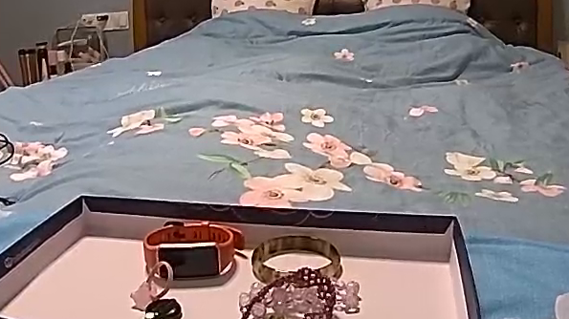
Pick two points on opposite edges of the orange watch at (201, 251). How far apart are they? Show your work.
Actual size ~ 6.3 cm
Edge pixels: (144, 251), (237, 251)
Apparent size = 237 - 144 = 93 px
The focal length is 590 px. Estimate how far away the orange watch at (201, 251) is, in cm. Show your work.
Depth = focal length * actual size / apparent size = 590 * 6.3 / 93 = 40.0 cm
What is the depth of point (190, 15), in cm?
244.5
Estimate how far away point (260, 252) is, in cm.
41.4
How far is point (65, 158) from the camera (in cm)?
104.9
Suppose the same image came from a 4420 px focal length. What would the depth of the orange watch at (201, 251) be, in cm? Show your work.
Depth = focal length * actual size / apparent size = 4420 * 6.3 / 93 = 299.4 cm
